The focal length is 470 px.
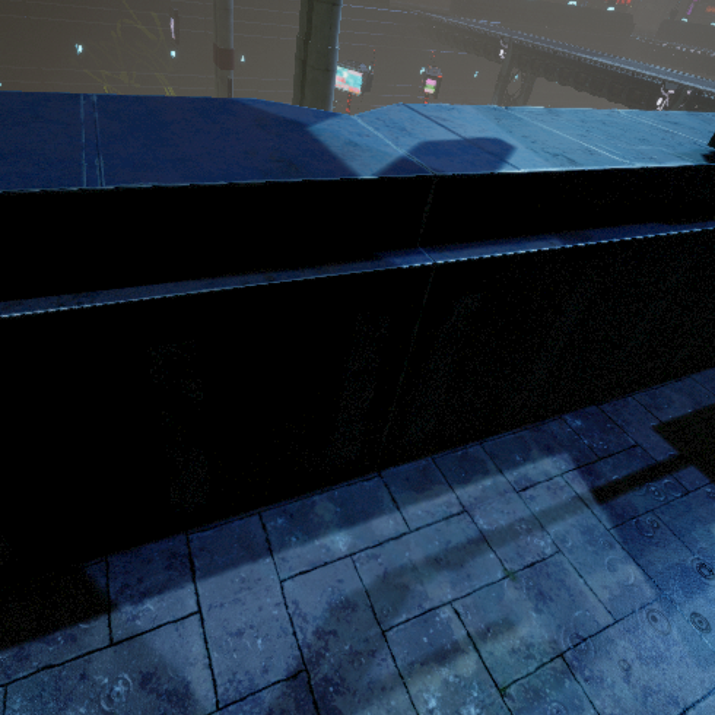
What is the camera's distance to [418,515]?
3.06 metres

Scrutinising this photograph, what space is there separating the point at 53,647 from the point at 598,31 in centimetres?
6764

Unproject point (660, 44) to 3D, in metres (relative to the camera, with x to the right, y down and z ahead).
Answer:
(33.34, -34.74, 50.19)

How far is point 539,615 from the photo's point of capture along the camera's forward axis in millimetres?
2751

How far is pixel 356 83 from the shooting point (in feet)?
96.1

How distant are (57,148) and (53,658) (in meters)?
2.25

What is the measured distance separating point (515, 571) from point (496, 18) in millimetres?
55001

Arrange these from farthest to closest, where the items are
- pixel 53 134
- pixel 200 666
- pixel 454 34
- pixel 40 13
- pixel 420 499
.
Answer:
1. pixel 454 34
2. pixel 40 13
3. pixel 420 499
4. pixel 200 666
5. pixel 53 134

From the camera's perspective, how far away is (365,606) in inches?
103

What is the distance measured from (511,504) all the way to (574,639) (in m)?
0.78

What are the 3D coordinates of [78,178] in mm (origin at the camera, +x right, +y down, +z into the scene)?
(-944, -606, 1479)

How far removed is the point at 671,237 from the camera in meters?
2.87

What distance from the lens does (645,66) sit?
2683cm

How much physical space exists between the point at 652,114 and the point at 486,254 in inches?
112

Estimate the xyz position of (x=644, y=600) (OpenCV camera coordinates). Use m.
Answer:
(1.64, 1.37, 2.92)

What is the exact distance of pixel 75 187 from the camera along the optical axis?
143cm

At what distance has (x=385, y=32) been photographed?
3977 centimetres

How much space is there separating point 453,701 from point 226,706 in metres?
1.05

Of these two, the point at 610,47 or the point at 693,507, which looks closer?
the point at 693,507

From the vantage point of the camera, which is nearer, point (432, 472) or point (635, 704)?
point (635, 704)

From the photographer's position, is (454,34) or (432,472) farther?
(454,34)

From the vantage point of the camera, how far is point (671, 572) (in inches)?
121

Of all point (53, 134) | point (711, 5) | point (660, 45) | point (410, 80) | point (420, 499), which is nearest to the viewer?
point (53, 134)
